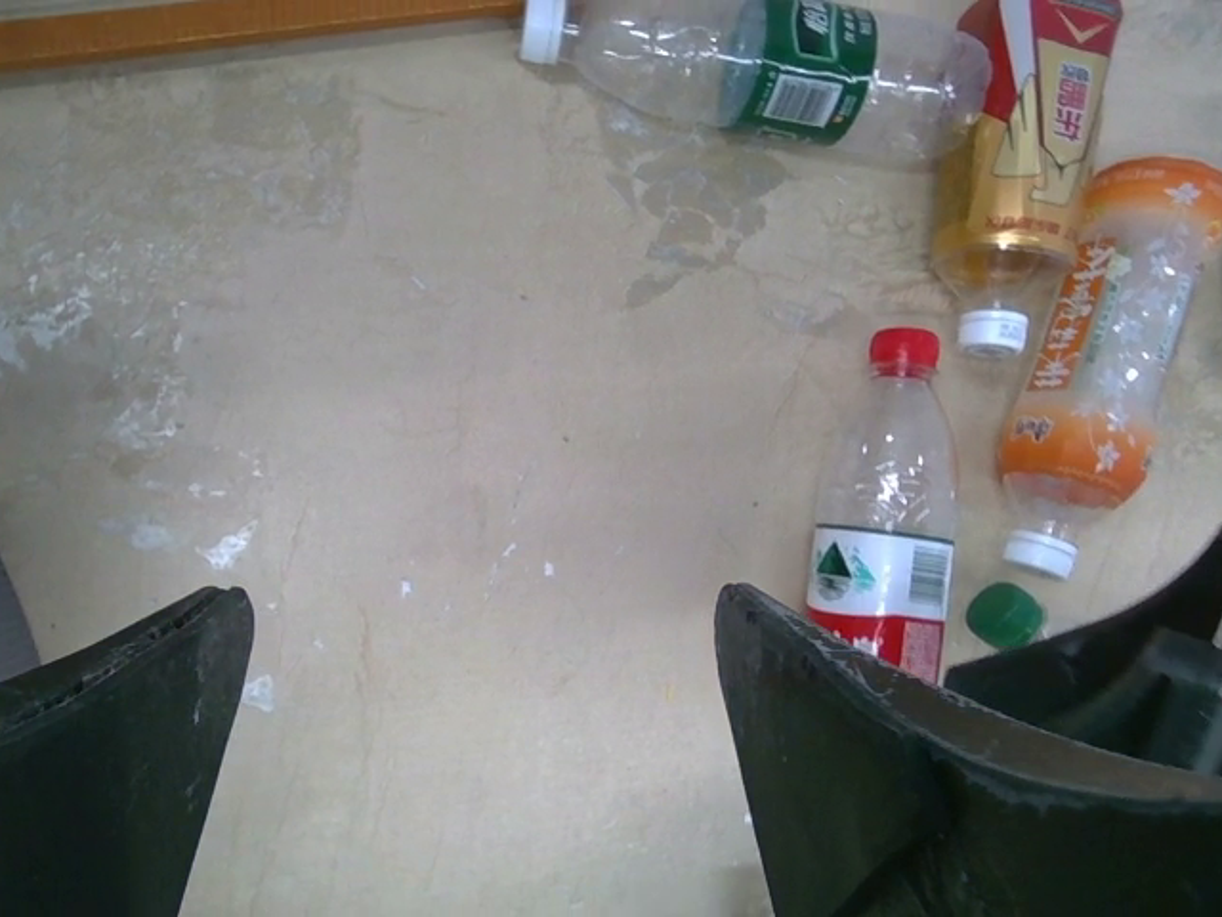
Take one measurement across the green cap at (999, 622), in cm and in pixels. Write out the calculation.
Actual size ~ 3.1 cm
Edges: (983, 639), (1029, 593)
Size in the image = sqrt((1029 - 983)**2 + (639 - 593)**2) = 65 px
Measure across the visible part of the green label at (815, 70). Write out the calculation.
Actual size ~ 5.3 cm
Edges: (762, 60), (869, 81)
Size in the image = sqrt((869 - 762)**2 + (81 - 60)**2) = 109 px
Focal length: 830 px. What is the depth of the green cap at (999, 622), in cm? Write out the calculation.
Distance = focal length * actual size / size in the image = 830 * 3.1 / 65 = 39.6 cm
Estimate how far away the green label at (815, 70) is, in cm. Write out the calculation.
Distance = focal length * actual size / size in the image = 830 * 5.3 / 109 = 40.4 cm
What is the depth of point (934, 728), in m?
0.082
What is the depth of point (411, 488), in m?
0.407
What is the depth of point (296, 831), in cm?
39.2
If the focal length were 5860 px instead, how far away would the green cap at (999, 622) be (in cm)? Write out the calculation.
Distance = focal length * actual size / size in the image = 5860 * 3.1 / 65 = 279.5 cm
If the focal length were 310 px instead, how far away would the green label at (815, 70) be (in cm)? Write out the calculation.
Distance = focal length * actual size / size in the image = 310 * 5.3 / 109 = 15.1 cm
